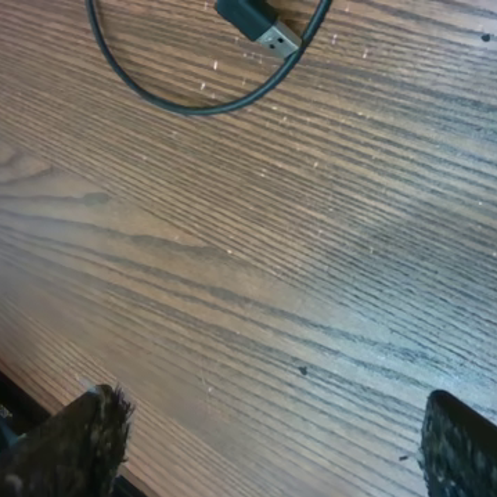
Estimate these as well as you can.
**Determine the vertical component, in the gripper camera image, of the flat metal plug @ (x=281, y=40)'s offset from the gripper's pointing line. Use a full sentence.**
To line the gripper up with the flat metal plug @ (x=281, y=40) in its own frame, it must move 72 mm up.

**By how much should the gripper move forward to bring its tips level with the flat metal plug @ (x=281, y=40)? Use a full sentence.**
The along-axis distance from the fingertips to the flat metal plug @ (x=281, y=40) works out to 106 mm.

